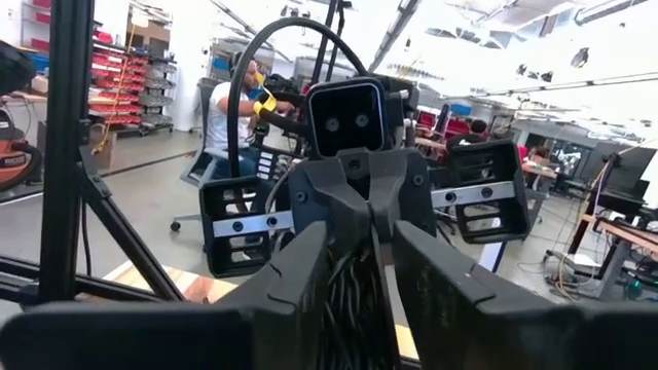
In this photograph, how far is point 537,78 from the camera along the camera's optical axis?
173.67 inches

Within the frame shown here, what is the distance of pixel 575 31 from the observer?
3.810 meters

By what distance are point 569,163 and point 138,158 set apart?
5.671 meters

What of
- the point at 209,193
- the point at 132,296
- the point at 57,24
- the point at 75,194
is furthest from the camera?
the point at 132,296

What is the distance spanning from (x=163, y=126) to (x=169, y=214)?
2752 millimetres

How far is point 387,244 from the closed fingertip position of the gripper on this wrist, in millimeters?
19

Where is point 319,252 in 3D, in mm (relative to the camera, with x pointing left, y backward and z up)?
(2, -79, -17)

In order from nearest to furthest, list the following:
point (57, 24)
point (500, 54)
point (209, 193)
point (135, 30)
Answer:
point (209, 193), point (57, 24), point (135, 30), point (500, 54)

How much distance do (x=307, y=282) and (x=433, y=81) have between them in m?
5.307

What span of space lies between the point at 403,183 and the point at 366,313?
81 mm

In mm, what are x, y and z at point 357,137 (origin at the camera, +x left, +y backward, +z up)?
(-19, -218, 29)

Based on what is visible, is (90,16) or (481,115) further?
(481,115)

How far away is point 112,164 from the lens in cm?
347.1

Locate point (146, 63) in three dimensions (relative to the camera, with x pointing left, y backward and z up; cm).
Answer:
(239.8, -433.6, 157.0)

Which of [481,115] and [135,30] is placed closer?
[135,30]

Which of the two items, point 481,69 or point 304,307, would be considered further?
point 481,69

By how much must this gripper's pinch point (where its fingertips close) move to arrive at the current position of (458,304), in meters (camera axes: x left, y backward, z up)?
(-0.015, 0.044, -0.006)

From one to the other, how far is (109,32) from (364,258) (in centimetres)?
482.1

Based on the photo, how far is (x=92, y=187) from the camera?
44.7 centimetres

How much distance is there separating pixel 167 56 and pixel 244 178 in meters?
5.295

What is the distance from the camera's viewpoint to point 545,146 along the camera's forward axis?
4.682 meters

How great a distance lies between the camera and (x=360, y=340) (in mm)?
113

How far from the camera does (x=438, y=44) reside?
4.634 m

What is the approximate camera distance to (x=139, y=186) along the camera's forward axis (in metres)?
3.198

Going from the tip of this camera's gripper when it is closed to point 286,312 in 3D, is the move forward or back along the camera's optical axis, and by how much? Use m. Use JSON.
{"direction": "back", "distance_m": 0.054}

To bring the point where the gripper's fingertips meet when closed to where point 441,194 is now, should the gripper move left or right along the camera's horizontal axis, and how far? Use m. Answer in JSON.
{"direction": "right", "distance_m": 0.054}

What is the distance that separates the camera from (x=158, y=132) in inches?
198.63
